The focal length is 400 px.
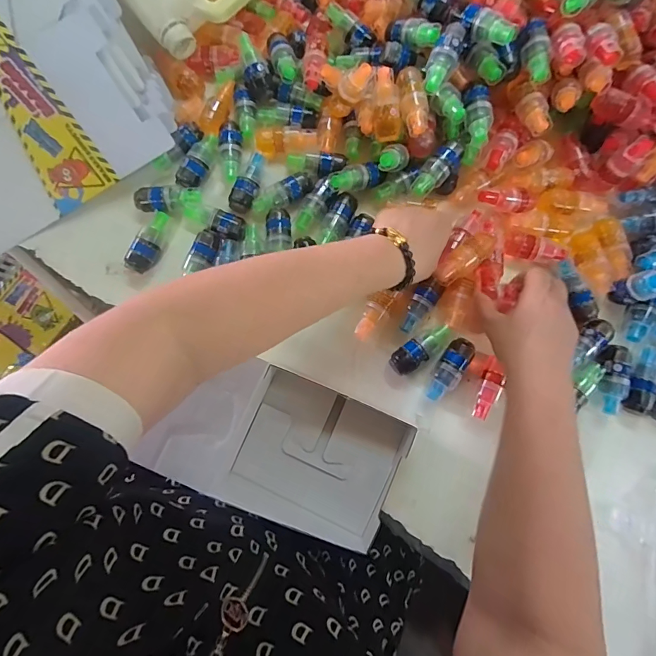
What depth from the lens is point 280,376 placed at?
45.9cm

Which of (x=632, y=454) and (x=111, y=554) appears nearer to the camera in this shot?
(x=111, y=554)

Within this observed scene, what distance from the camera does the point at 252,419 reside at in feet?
1.46

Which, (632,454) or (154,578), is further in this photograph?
(632,454)

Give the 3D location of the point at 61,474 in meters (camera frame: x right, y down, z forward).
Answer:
(-0.132, 0.071, 0.199)

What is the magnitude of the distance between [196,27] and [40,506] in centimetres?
55.5

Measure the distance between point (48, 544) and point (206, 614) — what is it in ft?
0.39

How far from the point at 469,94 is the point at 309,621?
0.53m

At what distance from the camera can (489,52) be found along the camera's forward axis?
0.44m

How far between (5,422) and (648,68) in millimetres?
674

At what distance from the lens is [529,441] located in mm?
355

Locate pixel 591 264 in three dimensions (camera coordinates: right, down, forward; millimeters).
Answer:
(312, -79, 480)

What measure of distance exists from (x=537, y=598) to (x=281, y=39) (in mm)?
632

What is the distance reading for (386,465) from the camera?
44.9cm

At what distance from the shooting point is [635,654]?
17.42 inches

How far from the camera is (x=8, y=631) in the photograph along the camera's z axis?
169mm

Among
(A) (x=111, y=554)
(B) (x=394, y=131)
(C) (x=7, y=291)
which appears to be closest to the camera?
(A) (x=111, y=554)

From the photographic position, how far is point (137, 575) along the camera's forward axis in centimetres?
24.9

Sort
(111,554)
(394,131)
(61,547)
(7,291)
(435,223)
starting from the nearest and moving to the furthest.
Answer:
1. (61,547)
2. (111,554)
3. (435,223)
4. (394,131)
5. (7,291)

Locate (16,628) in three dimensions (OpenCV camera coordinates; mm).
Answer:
(-131, 125, 173)

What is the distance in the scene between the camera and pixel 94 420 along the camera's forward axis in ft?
0.70

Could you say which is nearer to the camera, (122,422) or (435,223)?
(122,422)

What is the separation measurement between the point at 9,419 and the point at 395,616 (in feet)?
1.56
